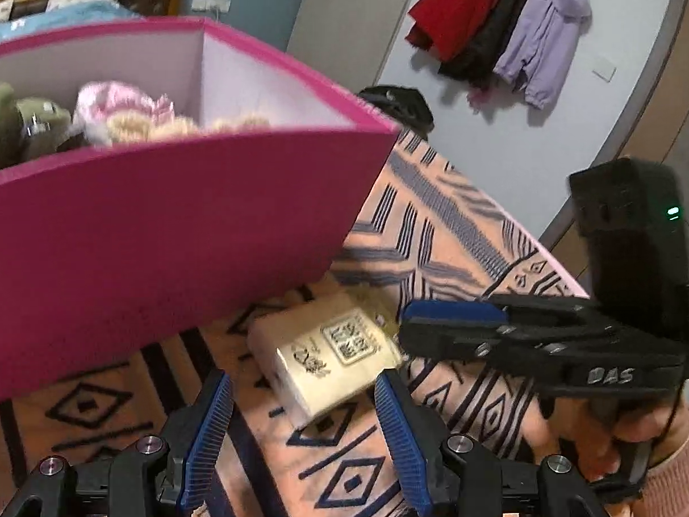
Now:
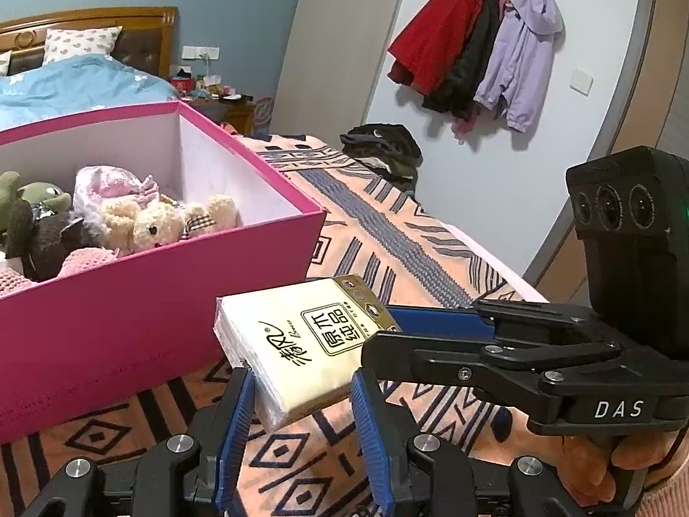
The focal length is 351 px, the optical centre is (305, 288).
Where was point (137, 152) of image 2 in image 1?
[151, 73]
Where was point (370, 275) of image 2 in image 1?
[408, 225]
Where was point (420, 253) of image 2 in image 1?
[455, 209]
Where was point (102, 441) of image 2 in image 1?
[95, 412]
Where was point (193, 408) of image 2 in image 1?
[214, 369]
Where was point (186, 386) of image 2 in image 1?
[204, 339]
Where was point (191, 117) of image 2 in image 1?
[218, 34]
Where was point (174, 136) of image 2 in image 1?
[195, 57]
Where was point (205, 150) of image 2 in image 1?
[234, 69]
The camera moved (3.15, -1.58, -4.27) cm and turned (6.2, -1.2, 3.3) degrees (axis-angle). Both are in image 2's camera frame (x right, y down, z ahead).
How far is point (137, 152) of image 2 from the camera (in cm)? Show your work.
Match in image 1: (151, 73)
Lens distortion: too large to triangulate
Estimated depth ≈ 31.1 cm
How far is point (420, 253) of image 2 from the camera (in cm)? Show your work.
Match in image 1: (455, 209)
Lens distortion: too large to triangulate
Estimated depth ≈ 40.4 cm
